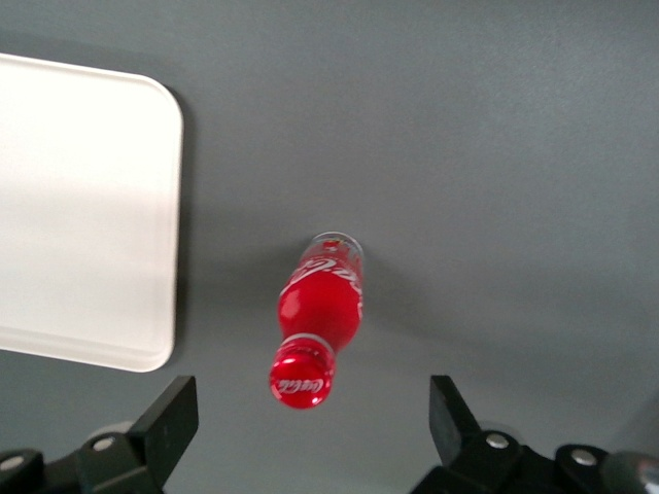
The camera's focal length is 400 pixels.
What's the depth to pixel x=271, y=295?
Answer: Approximately 36.3 centimeters.
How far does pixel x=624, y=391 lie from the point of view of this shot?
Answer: Approximately 36.8 centimeters.
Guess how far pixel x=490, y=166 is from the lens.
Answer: Approximately 32.3 centimeters.
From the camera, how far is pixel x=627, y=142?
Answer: Approximately 31.2 centimeters.
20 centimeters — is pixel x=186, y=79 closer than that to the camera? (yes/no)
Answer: No.
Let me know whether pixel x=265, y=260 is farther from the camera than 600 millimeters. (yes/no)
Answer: No.
